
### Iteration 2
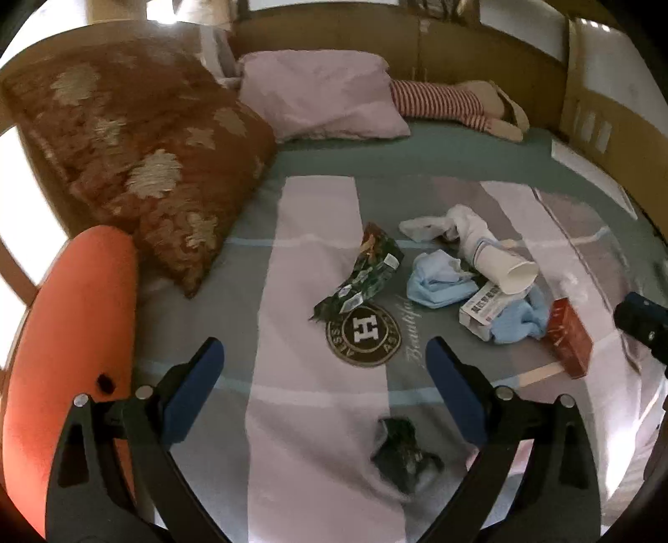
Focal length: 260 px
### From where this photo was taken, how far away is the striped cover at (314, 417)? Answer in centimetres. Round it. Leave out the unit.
20

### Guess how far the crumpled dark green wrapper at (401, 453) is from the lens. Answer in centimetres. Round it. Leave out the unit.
13

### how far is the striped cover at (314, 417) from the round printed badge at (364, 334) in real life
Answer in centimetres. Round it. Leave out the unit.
10


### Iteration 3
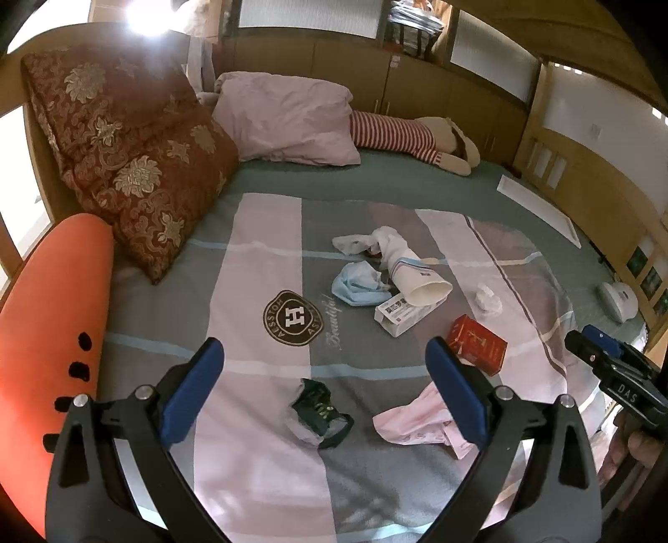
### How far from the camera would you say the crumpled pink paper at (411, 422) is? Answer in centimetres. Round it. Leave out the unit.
19

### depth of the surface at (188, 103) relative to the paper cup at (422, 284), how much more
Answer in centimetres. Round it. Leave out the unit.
10

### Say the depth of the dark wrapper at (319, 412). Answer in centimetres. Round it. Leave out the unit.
19


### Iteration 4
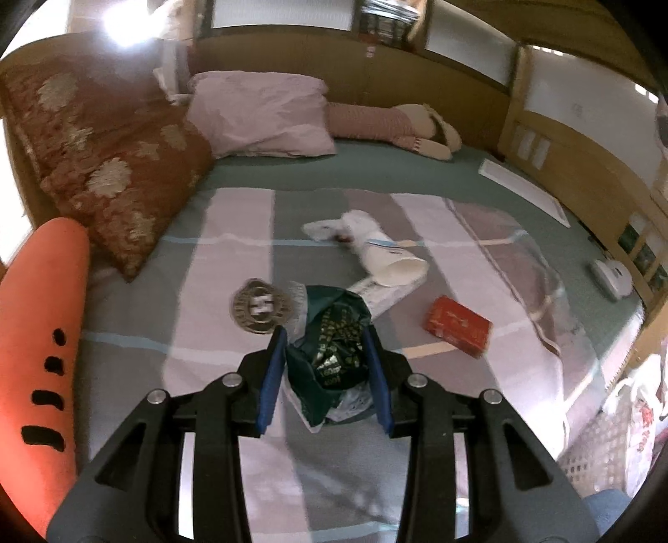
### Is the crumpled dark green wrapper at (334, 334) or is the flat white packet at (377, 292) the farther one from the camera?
flat white packet

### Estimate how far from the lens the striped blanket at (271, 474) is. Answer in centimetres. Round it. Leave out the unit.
17

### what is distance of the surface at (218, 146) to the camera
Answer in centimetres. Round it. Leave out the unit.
63


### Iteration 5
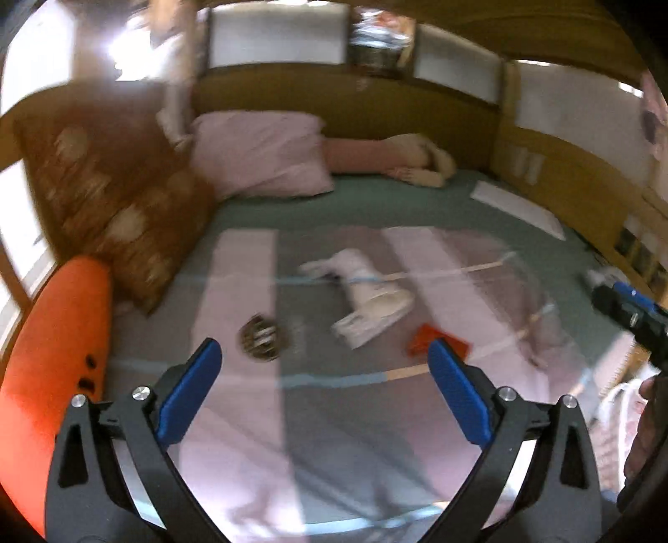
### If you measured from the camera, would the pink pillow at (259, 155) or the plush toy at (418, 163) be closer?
pink pillow

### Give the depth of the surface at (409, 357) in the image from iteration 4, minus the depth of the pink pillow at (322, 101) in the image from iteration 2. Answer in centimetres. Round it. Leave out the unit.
-29

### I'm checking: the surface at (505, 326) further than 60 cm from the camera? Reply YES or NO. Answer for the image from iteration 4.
NO

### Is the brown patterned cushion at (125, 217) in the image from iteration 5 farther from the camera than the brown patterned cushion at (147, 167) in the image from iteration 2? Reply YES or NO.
YES

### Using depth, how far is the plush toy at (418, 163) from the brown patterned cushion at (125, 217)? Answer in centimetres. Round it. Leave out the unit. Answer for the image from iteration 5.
107

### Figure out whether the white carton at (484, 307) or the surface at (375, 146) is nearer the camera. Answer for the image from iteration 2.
white carton at (484, 307)

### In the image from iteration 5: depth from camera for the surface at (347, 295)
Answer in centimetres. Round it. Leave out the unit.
45

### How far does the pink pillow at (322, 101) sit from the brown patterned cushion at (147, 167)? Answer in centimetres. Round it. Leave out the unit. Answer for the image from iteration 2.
51

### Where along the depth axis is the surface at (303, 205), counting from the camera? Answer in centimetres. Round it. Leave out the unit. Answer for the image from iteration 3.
53

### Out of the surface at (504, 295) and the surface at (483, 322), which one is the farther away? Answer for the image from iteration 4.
surface at (504, 295)

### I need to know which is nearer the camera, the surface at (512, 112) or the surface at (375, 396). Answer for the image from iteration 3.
surface at (375, 396)

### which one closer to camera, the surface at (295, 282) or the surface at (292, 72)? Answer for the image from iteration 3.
surface at (295, 282)

